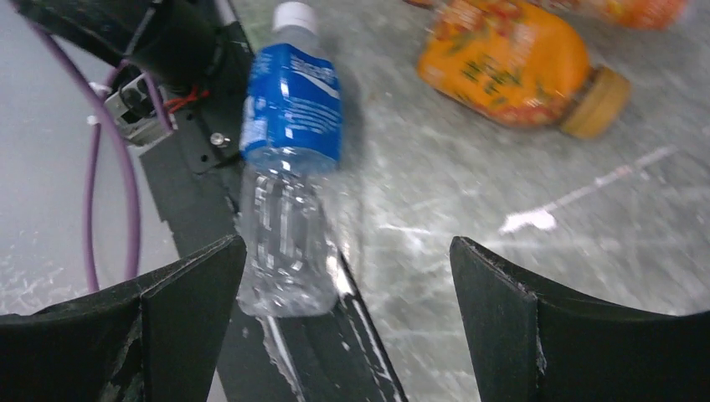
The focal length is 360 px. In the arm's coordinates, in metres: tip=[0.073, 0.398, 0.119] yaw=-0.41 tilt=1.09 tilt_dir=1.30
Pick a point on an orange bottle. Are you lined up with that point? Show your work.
Orange bottle: pixel (504, 59)
Going straight down, the gripper lands at: (394, 256)
Gap right in the image ≈ 0.074 m
Gap up in the image ≈ 0.104 m
Image right, in the arm's axes = (cos(yaw), sin(yaw)) = (cos(-0.41), sin(-0.41)) = (0.917, -0.399)
Image up, in the arm's axes = (-sin(yaw), cos(yaw)) = (0.399, 0.917)
Move = gap right · image right + gap up · image up = 0.074 · (0.917, -0.399) + 0.104 · (0.399, 0.917) = (0.109, 0.066) m
Goal = tip + move = (0.073, 0.398) + (0.109, 0.066) = (0.182, 0.464) m
Distance to move = √(0.109² + 0.066²) = 0.127 m
Lined up (within 0.02 m)? 0.127 ≥ 0.02, so no
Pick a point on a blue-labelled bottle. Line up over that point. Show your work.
Blue-labelled bottle: pixel (289, 144)
Going straight down, the gripper lands at: (394, 256)
Gap right in the image ≈ -0.051 m
Gap up in the image ≈ 0.064 m
Image right, in the arm's axes = (cos(yaw), sin(yaw)) = (cos(-0.41), sin(-0.41)) = (0.917, -0.399)
Image up, in the arm's axes = (-sin(yaw), cos(yaw)) = (0.399, 0.917)
Move = gap right · image right + gap up · image up = -0.051 · (0.917, -0.399) + 0.064 · (0.399, 0.917) = (-0.021, 0.079) m
Goal = tip + move = (0.073, 0.398) + (-0.021, 0.079) = (0.052, 0.477) m
Distance to move = √((-0.021)² + 0.079²) = 0.082 m
Lined up already (within 0.02 m)? 0.082 ≥ 0.02, so no
